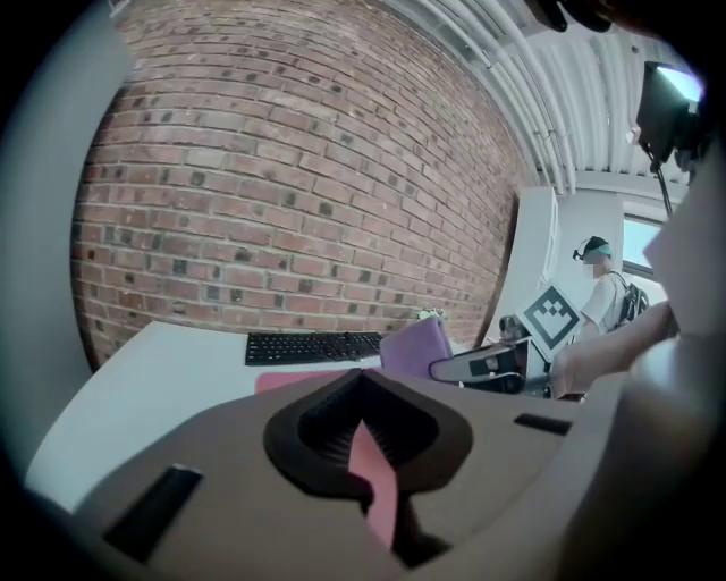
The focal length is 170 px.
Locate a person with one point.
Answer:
(598, 284)

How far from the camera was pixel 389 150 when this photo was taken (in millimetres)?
500

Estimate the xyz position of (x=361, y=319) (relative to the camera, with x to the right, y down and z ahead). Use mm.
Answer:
(-1, 119, 627)

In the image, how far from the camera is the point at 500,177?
876 millimetres

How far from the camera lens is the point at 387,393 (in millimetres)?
72

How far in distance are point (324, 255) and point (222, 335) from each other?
379 mm

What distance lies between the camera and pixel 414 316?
0.76 metres

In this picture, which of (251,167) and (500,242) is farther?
(500,242)

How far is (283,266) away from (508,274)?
1.45 meters

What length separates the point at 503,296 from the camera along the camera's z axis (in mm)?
1067

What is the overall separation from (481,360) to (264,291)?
509 mm

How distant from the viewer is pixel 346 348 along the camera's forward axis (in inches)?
19.01

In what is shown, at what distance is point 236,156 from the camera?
0.32m

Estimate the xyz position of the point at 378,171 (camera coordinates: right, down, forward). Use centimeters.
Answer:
(5.6, -38.8, 50.6)

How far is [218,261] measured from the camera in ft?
1.22

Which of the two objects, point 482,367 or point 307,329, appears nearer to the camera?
point 482,367

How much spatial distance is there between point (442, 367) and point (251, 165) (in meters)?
0.60

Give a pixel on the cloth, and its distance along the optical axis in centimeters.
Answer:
(416, 345), 23.6 centimeters

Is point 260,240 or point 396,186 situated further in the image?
point 396,186
